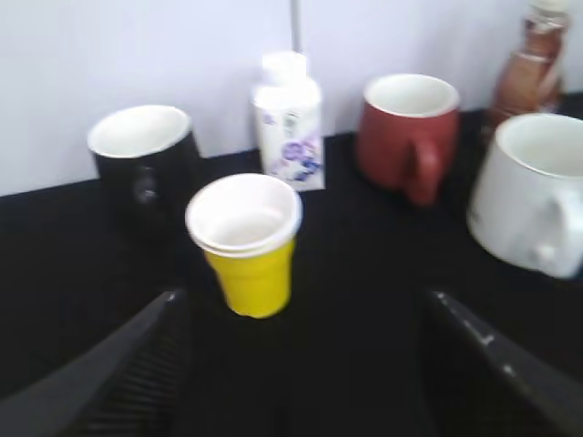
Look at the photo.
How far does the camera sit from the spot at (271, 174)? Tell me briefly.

Depth: 40.6 centimetres.

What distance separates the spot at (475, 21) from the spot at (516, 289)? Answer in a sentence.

I'd say 28.9 centimetres.

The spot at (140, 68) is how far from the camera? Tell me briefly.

41.1 centimetres, roughly.

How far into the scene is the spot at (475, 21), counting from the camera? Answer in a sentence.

It's 46.2 centimetres away.

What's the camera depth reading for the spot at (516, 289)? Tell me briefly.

Looks like 31.5 centimetres.

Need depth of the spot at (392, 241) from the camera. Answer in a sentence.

That's 35.8 centimetres.

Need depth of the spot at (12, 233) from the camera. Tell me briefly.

Looks like 39.5 centimetres.

